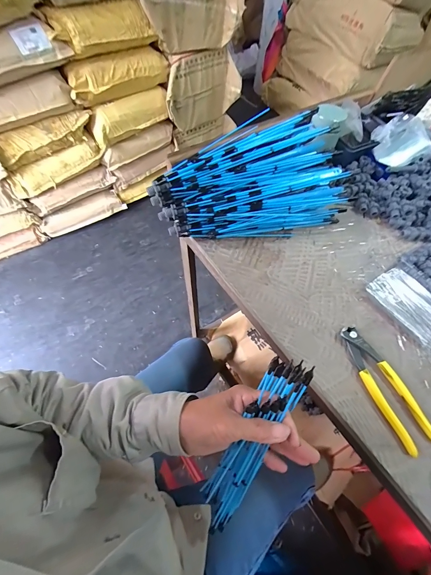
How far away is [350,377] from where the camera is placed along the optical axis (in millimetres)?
364

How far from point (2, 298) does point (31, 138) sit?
26.86 inches

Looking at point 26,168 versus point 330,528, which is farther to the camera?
point 26,168

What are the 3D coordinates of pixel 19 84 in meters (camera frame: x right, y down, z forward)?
(-0.651, -0.672, 0.911)

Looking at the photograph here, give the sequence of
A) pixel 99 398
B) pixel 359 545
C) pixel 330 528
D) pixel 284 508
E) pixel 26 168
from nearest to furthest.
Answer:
pixel 99 398 < pixel 284 508 < pixel 359 545 < pixel 330 528 < pixel 26 168

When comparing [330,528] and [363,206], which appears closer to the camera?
[363,206]

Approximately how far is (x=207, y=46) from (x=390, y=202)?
1244 millimetres

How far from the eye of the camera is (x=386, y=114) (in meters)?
0.611

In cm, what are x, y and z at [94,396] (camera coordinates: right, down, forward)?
(-13.4, 12.1, 29.9)

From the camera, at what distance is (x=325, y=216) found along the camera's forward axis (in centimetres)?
50.1

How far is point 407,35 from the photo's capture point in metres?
1.452

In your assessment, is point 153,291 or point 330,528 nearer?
point 330,528

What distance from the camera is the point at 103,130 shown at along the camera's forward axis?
3.933 feet

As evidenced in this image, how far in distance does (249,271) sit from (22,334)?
3.800 ft

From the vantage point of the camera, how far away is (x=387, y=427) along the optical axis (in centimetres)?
33.3

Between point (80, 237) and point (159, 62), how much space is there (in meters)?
0.881

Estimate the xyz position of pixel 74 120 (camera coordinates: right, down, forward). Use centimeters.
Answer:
(-57.2, -67.8, 111.0)

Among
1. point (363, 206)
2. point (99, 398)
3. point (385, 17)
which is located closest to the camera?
point (99, 398)

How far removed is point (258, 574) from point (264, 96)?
2551 millimetres

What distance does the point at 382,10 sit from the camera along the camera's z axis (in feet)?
4.232

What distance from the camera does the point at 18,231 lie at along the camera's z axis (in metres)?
1.259

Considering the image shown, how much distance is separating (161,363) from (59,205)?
1085mm

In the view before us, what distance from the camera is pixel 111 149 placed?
1267 mm
